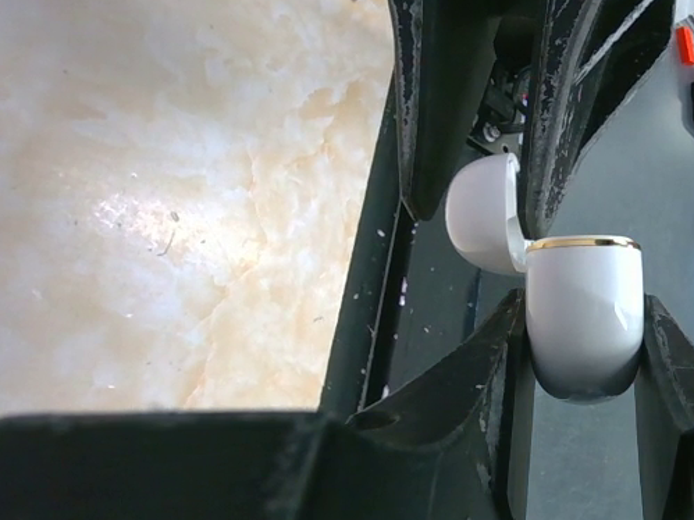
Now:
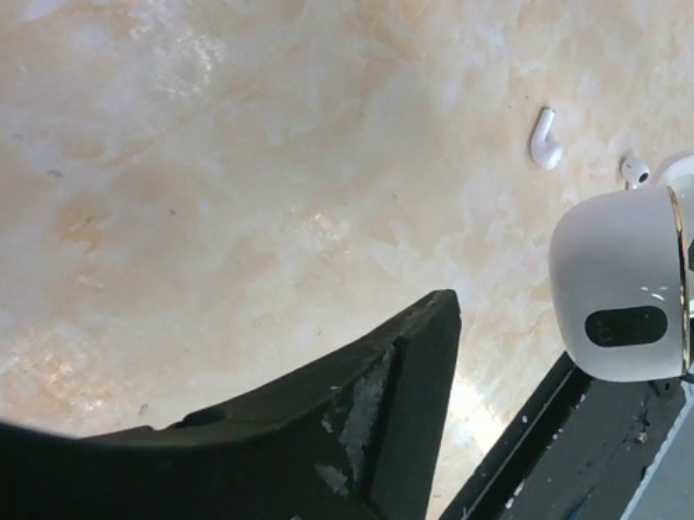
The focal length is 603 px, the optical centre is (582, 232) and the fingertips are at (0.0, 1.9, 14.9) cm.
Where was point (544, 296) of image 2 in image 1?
[318, 113]
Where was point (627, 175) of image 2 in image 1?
out of view
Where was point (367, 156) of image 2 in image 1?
out of view
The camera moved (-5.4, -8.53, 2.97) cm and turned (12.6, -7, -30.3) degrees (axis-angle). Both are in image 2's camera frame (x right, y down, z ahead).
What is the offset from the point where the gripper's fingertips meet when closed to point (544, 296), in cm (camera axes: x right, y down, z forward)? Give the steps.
Match in image 1: (318, 113)
Lens distortion: small
Without the rotation = (318, 113) rotated by (-12.6, 7, 30.3) degrees = (462, 154)
Parallax in y = 154 - 296 = -142 px
Pixels from centre = 154 - 232 = -78 px
Depth = (focal length · move down - pixels from centre · move ahead) / parallax = (603 · (-8.53) - (-78) · 2.97) / (-142) = (-5143.59 - (-231.66)) / (-142) = -4911.93 / (-142) = 34.6 cm
Right of the camera = (x - centre x) · depth / focal length = (544 - 582) · 34.6 / 603 = -2.2 cm
Down from the camera = (y - centre y) · depth / focal length = (296 - 232) · 34.6 / 603 = 3.7 cm
From the fingertips = (right, down, depth) - fingertips = (-2.2, 3.7, 34.6) - (0.0, 1.9, 14.9) = (-2.2, 1.8, 19.7) cm
Between the fingers? no
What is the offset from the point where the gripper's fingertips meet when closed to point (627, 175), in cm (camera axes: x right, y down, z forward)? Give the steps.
Match in image 1: out of view, so can't triangulate
Estimated depth ≈ 38.7 cm
Right of the camera = (x - centre x) · depth / focal length = (627 - 582) · 38.7 / 603 = 2.9 cm
Down from the camera = (y - centre y) · depth / focal length = (175 - 232) · 38.7 / 603 = -3.7 cm
From the fingertips = (right, down, depth) - fingertips = (2.9, -3.7, 38.7) - (0.0, 1.9, 14.9) = (2.9, -5.6, 23.8) cm
Between the fingers? no
